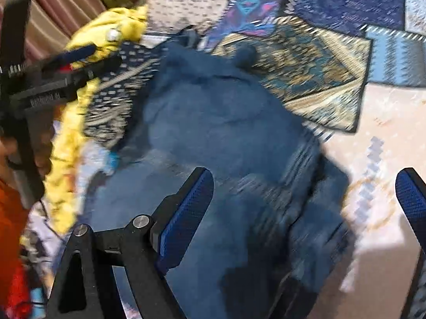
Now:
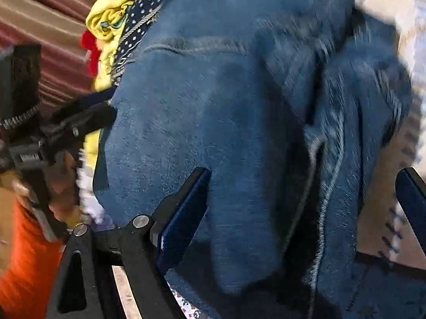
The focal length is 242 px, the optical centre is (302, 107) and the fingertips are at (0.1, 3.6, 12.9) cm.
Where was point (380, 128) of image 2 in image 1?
[326, 270]
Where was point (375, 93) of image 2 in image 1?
[325, 255]
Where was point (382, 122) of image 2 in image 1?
[327, 267]
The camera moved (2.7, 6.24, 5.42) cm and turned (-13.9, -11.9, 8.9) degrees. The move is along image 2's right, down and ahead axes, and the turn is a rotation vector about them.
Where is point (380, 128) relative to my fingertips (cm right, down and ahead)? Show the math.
Match in image 1: (326, 270)
Lens distortion: too large to triangulate
Depth ≈ 11.4 cm
Right of the camera = (x - centre x) · depth / focal length = (380 - 302) · 11.4 / 242 = 3.7 cm
Down from the camera = (y - centre y) · depth / focal length = (128 - 107) · 11.4 / 242 = 1.0 cm
Offset = (right, down, depth) - fingertips = (3.7, 1.0, 11.4) - (0.1, 3.6, 12.9) = (3.6, -2.6, -1.5) cm
Between the fingers? no
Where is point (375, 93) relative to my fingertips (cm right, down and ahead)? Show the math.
Match in image 1: (325, 255)
Lens distortion: too large to triangulate
Depth ≈ 11.8 cm
Right of the camera = (x - centre x) · depth / focal length = (375 - 302) · 11.8 / 242 = 3.6 cm
Down from the camera = (y - centre y) · depth / focal length = (93 - 107) · 11.8 / 242 = -0.7 cm
Offset = (right, down, depth) - fingertips = (3.6, -0.7, 11.8) - (0.1, 3.6, 12.9) = (3.5, -4.3, -1.1) cm
Between the fingers? no
